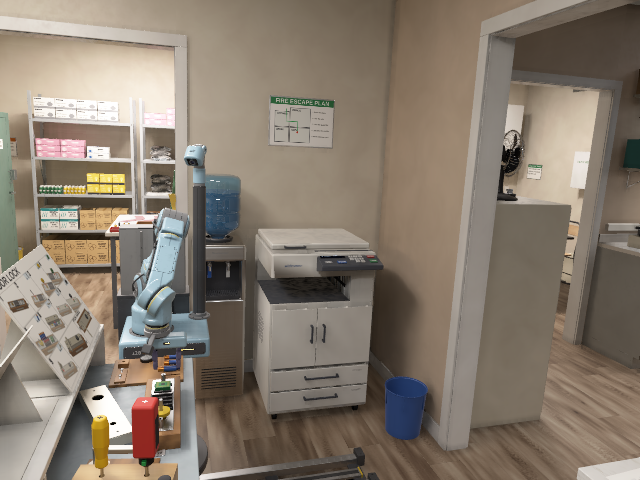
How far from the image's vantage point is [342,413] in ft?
9.574

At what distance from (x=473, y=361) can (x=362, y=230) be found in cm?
124.1

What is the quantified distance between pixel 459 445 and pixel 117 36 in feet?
9.743

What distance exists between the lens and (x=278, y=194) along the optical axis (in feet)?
10.511

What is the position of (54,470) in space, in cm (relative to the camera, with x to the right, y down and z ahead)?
(-57.7, 50.1, 105.0)

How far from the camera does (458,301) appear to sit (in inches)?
96.51

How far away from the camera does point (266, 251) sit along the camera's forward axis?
273.0 centimetres

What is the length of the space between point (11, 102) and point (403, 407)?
539.6 cm

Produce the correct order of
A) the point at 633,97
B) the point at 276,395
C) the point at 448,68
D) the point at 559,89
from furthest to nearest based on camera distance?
the point at 559,89, the point at 633,97, the point at 276,395, the point at 448,68

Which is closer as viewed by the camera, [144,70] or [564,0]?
[564,0]

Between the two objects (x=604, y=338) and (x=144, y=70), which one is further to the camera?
(x=144, y=70)

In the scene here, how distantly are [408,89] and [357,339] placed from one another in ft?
5.111

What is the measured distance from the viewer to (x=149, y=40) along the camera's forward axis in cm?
280.3

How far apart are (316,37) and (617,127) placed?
2541mm

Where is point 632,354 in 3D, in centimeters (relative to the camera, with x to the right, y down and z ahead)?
(240.2, 88.0, 371.6)

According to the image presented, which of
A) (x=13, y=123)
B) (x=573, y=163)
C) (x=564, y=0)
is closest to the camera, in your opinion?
(x=564, y=0)

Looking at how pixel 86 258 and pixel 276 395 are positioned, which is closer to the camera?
pixel 276 395

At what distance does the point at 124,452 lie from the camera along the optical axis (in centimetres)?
104.3

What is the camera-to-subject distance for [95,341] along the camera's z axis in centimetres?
139.3

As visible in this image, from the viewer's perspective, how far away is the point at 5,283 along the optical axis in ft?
3.561

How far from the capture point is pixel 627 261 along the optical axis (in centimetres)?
375.1

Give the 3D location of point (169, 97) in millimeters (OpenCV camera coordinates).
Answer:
(-1823, -1726, 5855)

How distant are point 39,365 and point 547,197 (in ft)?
22.769
